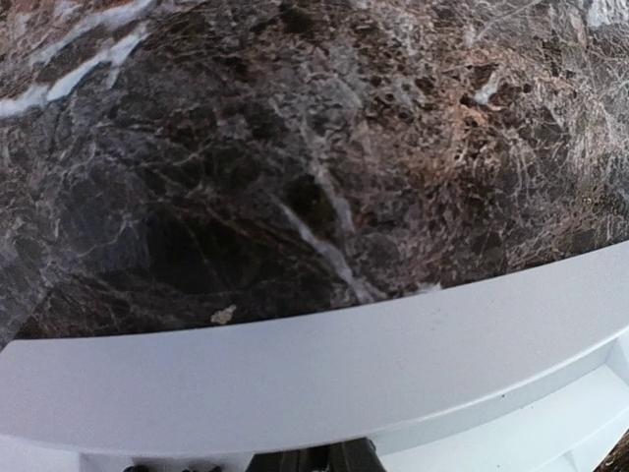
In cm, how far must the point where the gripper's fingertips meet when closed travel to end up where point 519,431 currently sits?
9.5

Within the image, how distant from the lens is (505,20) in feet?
0.199

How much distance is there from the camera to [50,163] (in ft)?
0.199

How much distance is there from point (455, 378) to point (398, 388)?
13 mm

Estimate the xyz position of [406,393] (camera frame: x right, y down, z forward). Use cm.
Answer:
(2.0, 3.2, 6.2)

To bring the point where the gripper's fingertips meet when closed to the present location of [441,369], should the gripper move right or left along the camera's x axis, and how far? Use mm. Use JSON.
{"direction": "right", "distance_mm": 27}

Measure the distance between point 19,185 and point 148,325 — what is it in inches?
1.95

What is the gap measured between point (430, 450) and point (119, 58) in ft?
0.534

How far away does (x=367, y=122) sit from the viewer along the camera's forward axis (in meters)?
0.068

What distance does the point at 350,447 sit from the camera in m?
0.065

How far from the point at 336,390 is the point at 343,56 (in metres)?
0.068

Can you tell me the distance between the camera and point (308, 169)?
7.0 centimetres

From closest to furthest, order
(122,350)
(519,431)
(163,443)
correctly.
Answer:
(163,443), (122,350), (519,431)

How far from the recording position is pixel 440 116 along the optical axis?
0.226 ft

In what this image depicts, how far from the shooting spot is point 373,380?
65 millimetres

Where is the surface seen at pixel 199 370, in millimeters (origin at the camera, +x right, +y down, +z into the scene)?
(-24, 30, 70)

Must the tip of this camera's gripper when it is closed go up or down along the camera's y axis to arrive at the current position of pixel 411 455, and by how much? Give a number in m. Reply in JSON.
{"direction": "down", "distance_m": 0.034}

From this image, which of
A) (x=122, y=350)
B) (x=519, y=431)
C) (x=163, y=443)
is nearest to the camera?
(x=163, y=443)

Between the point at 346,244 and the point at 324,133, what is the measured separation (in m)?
0.026

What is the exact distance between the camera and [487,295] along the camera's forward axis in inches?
3.24

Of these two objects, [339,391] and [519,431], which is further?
[519,431]

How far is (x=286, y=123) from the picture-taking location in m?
0.066

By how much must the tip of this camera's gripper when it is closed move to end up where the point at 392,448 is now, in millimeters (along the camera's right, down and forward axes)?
(31, 29, 19)

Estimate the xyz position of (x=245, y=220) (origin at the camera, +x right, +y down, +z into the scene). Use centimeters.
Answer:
(-1.3, -0.4, 7.3)

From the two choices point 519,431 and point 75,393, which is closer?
point 75,393

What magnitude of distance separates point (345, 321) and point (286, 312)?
15 millimetres
